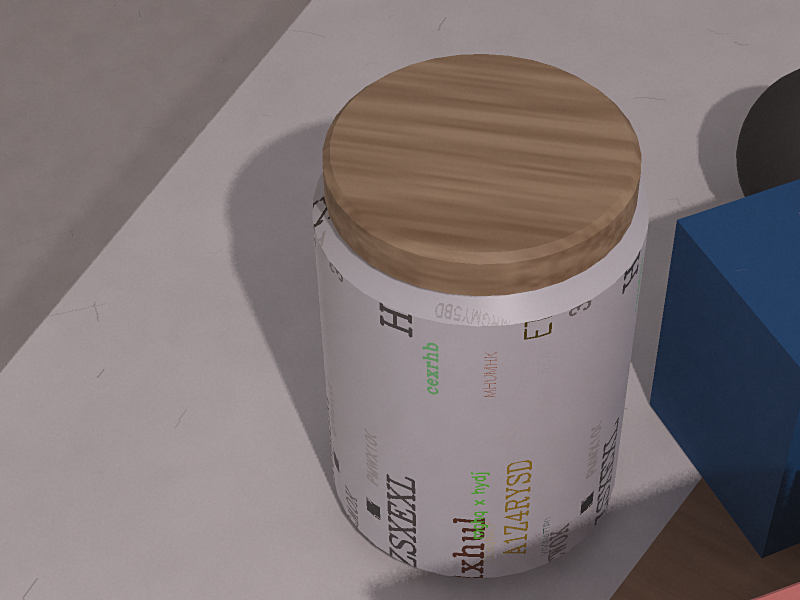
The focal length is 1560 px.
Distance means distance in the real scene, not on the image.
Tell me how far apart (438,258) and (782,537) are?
0.536ft

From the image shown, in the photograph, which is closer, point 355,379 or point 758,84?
point 355,379

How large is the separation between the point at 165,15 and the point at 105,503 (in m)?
1.602

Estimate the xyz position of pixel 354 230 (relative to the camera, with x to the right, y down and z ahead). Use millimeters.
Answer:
(-11, -17, 390)

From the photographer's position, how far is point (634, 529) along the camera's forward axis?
485 mm

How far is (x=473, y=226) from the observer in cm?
38.3

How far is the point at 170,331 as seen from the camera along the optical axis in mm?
547

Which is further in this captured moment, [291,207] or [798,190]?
[291,207]

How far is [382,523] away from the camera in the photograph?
0.464m

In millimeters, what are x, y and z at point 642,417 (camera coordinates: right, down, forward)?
(80, 39, 516)

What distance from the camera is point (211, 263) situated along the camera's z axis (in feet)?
1.870

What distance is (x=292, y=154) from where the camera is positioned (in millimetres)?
611

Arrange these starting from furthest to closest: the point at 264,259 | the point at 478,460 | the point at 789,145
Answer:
the point at 264,259 → the point at 789,145 → the point at 478,460

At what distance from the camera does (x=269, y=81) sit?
25.34 inches

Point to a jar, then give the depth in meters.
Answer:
[478, 308], 0.387 meters

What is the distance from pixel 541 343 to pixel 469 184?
0.044m

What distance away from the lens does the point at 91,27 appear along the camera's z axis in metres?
2.008

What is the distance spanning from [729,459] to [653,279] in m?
0.102
